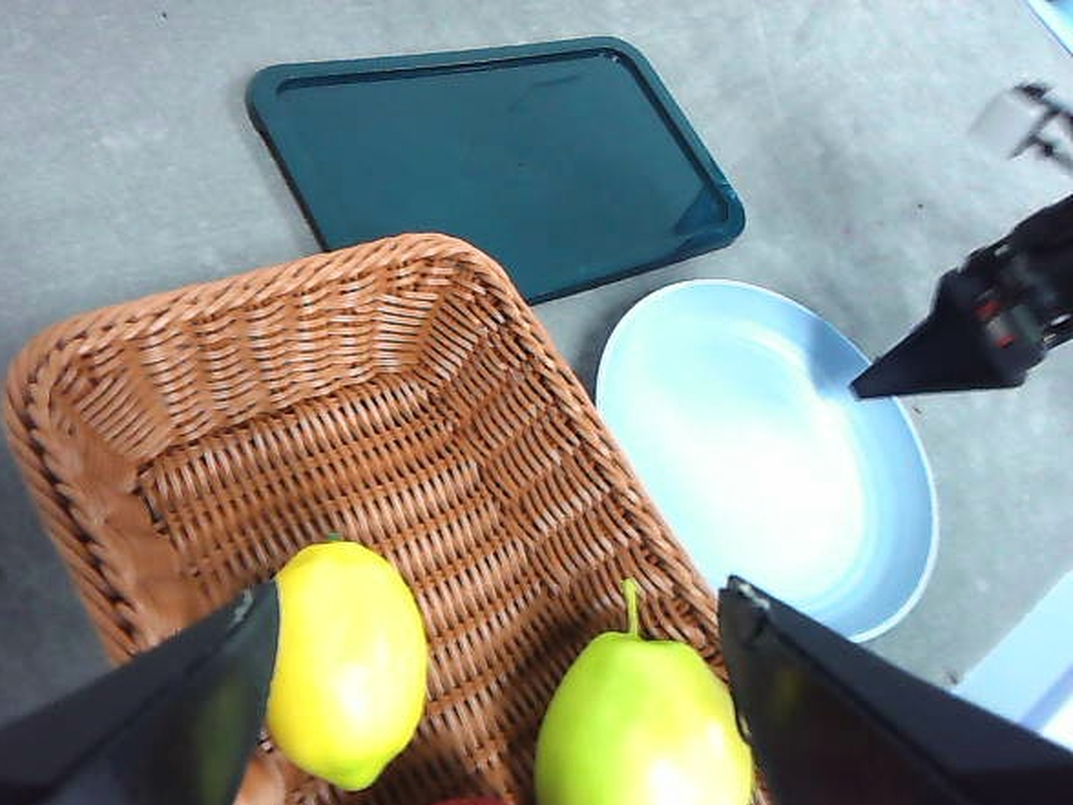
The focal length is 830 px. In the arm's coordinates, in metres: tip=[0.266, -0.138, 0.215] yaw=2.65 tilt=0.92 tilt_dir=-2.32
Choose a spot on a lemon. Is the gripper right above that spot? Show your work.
Lemon: at (345, 707)
Spot straight below the gripper: (348, 755)
Gap right in the image ≈ -0.003 m
Gap up in the image ≈ 0.012 m
Image right, in the arm's axes = (cos(yaw), sin(yaw)) = (cos(2.65), sin(2.65)) = (-0.882, 0.472)
Image up, in the arm's axes = (-sin(yaw), cos(yaw)) = (-0.472, -0.882)
Move = gap right × image right + gap up × image up = -0.003 × (-0.882, 0.472) + 0.012 × (-0.472, -0.882) = (-0.003, -0.012) m
Target = tip + move = (0.266, -0.138) + (-0.003, -0.012) = (0.263, -0.150) m
Length of the move = √((-0.003)² + (-0.012)²) = 0.012 m
Lined up (within 0.02 m)? 0.012 < 0.02, so yes
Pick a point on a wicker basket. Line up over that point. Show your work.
Wicker basket: at (373, 393)
Spot straight below the gripper: (348, 755)
Gap right in the image ≈ 0.004 m
Gap up in the image ≈ 0.158 m
Image right, in the arm's axes = (cos(yaw), sin(yaw)) = (cos(2.65), sin(2.65)) = (-0.882, 0.472)
Image up, in the arm's axes = (-sin(yaw), cos(yaw)) = (-0.472, -0.882)
Move = gap right × image right + gap up × image up = 0.004 × (-0.882, 0.472) + 0.158 × (-0.472, -0.882) = (-0.078, -0.137) m
Target = tip + move = (0.266, -0.138) + (-0.078, -0.137) = (0.188, -0.275) m
Length of the move = √((-0.078)² + (-0.137)²) = 0.158 m
Lined up before the move (within 0.02 m)? 0.158 ≥ 0.02, so no
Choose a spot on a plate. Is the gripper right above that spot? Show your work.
Plate: at (791, 484)
Spot straight below the gripper: (348, 755)
Gap right in the image ≈ 0.235 m
Gap up in the image ≈ 0.158 m
Image right, in the arm's axes = (cos(yaw), sin(yaw)) = (cos(2.65), sin(2.65)) = (-0.882, 0.472)
Image up, in the arm's axes = (-sin(yaw), cos(yaw)) = (-0.472, -0.882)
Move = gap right × image right + gap up × image up = 0.235 × (-0.882, 0.472) + 0.158 × (-0.472, -0.882) = (-0.282, -0.028) m
Target = tip + move = (0.266, -0.138) + (-0.282, -0.028) = (-0.016, -0.166) m
Length of the move = √((-0.282)² + (-0.028)²) = 0.283 m
Lined up (within 0.02 m)? 0.283 ≥ 0.02, so no
